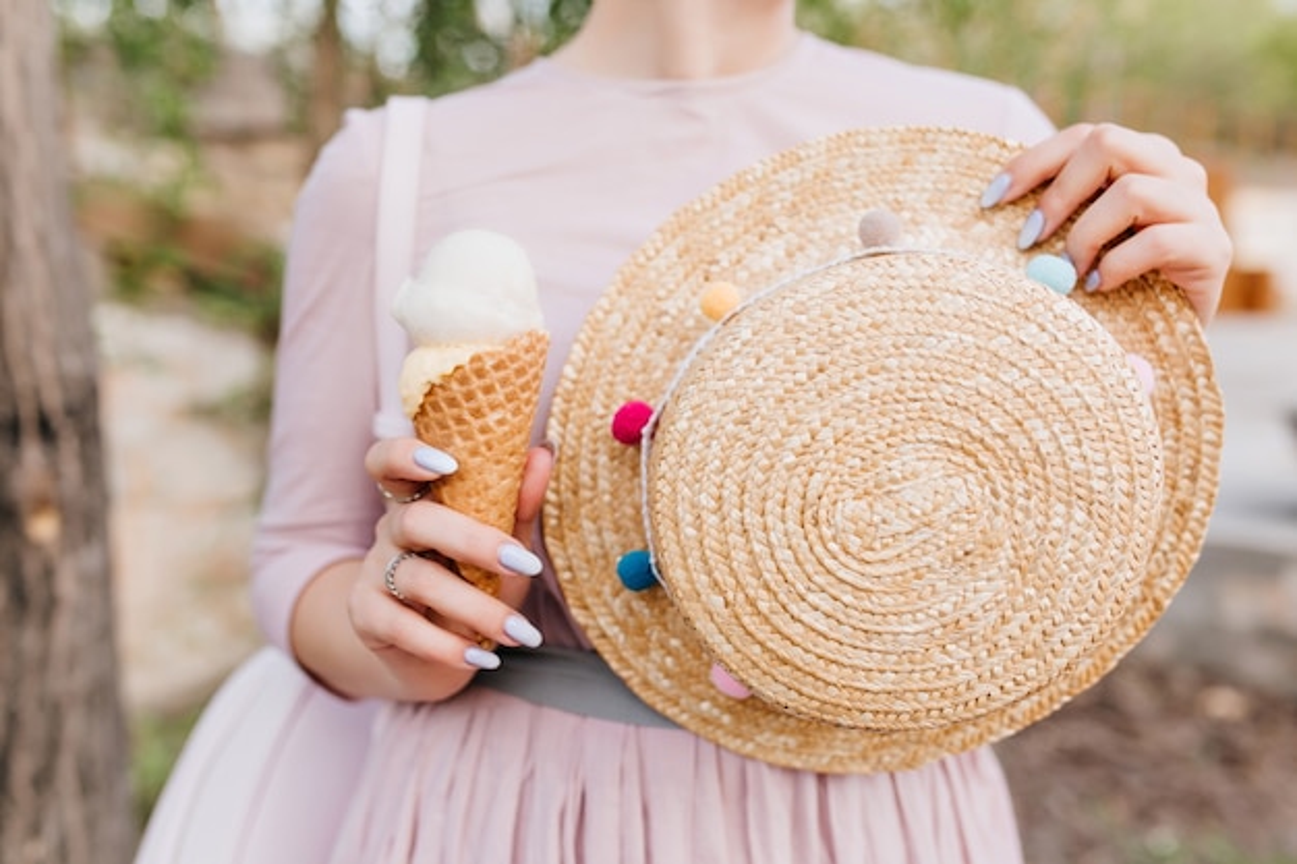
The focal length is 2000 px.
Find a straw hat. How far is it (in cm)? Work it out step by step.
Location: (875, 465)
Endpoints: (545, 508), (1217, 421)
Apparent size = √((1217 − 545)² + (508 − 421)²) = 678 px
Actual size ≈ 29.0 cm
Distance = focal length × actual size / apparent size = 2000 × 29.0 / 678 = 85.5 cm
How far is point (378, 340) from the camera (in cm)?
100.7
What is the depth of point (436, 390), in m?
0.850
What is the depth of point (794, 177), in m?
0.944
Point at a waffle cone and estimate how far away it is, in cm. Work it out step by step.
Location: (485, 434)
Endpoints: (465, 579), (506, 342)
Apparent size = √((506 − 465)² + (579 − 342)²) = 241 px
Actual size ≈ 10.3 cm
Distance = focal length × actual size / apparent size = 2000 × 10.3 / 241 = 85.5 cm
